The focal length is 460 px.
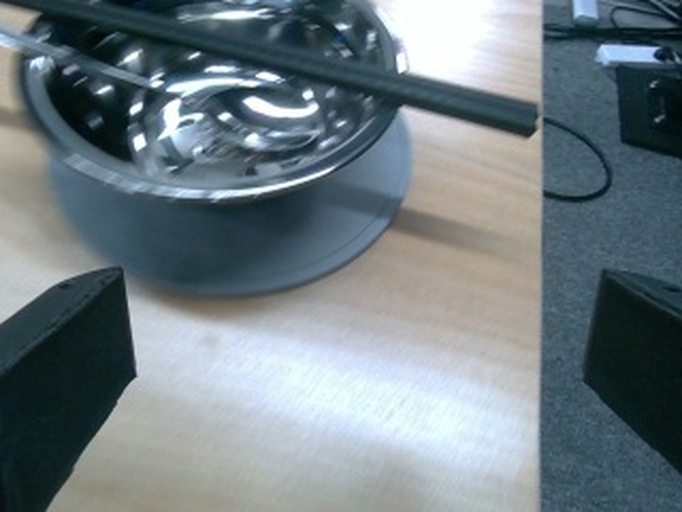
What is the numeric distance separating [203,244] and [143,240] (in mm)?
23

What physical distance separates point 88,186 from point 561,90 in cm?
137.4

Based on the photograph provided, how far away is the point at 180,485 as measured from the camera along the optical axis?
13.7 centimetres

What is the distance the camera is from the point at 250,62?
16.3 centimetres

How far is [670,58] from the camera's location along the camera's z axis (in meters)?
1.377

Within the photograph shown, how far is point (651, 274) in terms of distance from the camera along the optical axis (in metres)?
1.006

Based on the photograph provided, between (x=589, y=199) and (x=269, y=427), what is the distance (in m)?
1.128

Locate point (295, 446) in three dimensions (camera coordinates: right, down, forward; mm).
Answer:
(-15, 61, 147)

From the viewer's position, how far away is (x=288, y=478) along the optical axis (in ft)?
0.466

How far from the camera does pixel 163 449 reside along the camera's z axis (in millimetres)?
142

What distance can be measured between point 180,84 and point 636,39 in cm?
168.2

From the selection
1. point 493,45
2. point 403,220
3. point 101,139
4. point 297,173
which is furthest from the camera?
point 493,45

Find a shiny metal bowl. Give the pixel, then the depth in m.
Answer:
[216,101], 0.195 m

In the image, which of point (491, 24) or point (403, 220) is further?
point (491, 24)

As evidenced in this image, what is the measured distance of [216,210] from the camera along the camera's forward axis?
184mm

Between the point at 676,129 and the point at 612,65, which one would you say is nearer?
the point at 676,129

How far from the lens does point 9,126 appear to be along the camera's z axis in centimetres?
19.7

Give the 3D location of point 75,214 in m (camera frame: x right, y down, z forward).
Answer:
(-0.104, -0.016, 0.176)

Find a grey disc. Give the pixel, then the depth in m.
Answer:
(290, 240), 0.181 m

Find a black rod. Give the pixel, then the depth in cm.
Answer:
(290,56), 15.9 cm
